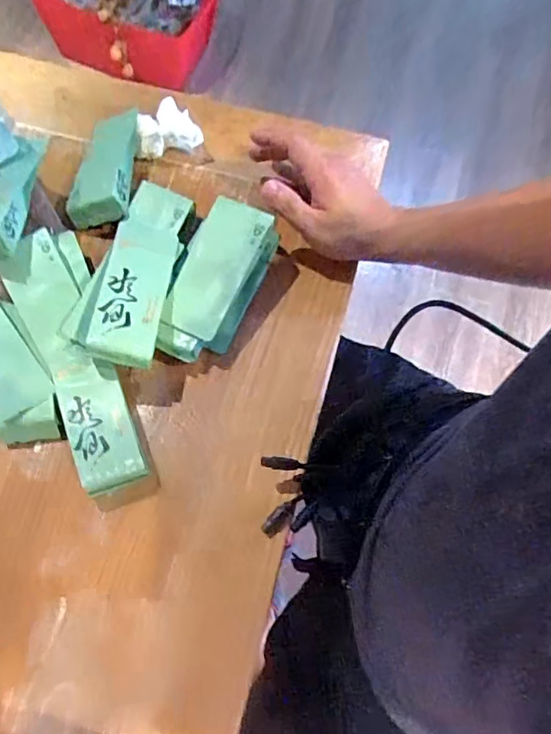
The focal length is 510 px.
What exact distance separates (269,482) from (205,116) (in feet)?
1.337

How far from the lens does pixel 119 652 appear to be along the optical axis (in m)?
0.380

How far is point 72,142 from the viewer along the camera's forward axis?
1.975 ft

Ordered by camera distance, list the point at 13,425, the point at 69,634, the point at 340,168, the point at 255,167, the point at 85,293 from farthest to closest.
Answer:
the point at 255,167
the point at 340,168
the point at 85,293
the point at 13,425
the point at 69,634

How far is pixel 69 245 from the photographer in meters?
0.501

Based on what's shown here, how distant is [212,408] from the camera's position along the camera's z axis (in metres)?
0.477

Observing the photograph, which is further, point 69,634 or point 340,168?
point 340,168

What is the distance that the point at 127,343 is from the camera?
437mm

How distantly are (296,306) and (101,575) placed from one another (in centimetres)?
31.6

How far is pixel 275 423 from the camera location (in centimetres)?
47.4

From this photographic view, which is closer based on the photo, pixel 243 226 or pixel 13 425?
pixel 13 425

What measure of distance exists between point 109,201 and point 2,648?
0.422m

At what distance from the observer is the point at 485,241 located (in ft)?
1.684

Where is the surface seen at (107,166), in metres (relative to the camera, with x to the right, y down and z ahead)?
(-0.173, -0.197, 0.548)

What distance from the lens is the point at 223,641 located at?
401 millimetres

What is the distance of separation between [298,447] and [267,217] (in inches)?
8.33

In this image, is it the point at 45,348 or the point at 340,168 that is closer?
the point at 45,348

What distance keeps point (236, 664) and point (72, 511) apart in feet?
0.646

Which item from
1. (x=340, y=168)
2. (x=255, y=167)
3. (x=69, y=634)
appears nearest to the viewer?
(x=69, y=634)

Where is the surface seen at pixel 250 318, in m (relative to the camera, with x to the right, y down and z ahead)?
(-0.027, -0.043, 0.520)

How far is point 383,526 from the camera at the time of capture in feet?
1.466

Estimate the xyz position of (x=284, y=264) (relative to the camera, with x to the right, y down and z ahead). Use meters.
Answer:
(0.005, -0.097, 0.549)

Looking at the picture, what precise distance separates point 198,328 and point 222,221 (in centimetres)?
10.2
